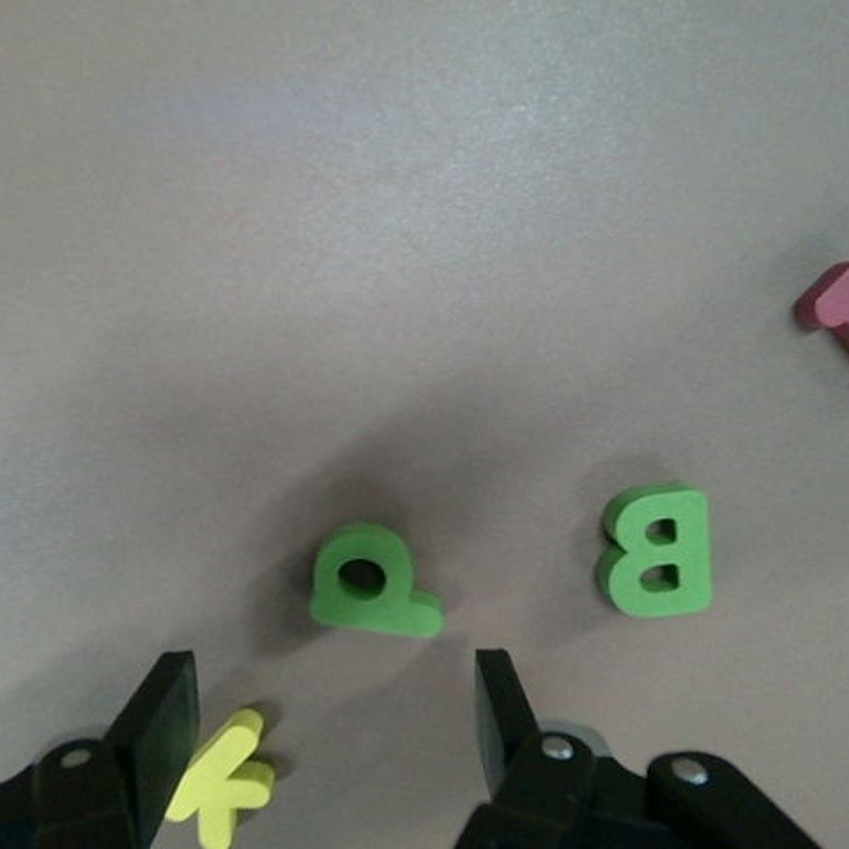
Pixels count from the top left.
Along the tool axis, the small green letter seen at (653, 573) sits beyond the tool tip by 0.8 cm.
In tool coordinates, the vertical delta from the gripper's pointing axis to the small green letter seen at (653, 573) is 2.2 cm up.
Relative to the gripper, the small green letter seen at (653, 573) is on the right.
